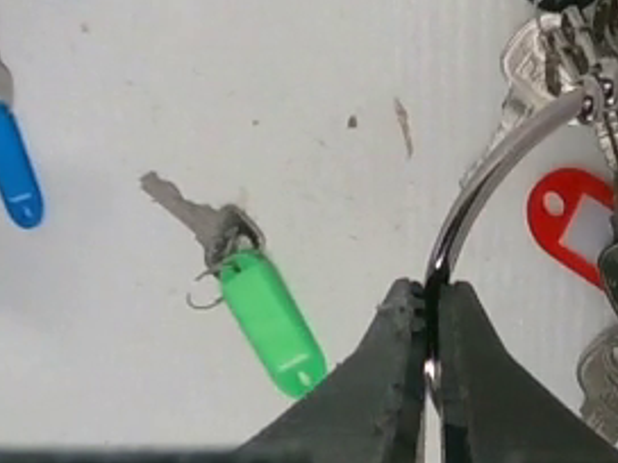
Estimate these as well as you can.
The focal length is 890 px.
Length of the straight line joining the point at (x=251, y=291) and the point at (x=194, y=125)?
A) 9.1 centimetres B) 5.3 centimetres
B
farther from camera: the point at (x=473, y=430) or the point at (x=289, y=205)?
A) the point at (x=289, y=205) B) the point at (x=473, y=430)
A
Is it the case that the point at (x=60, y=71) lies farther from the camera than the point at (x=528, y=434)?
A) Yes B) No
A
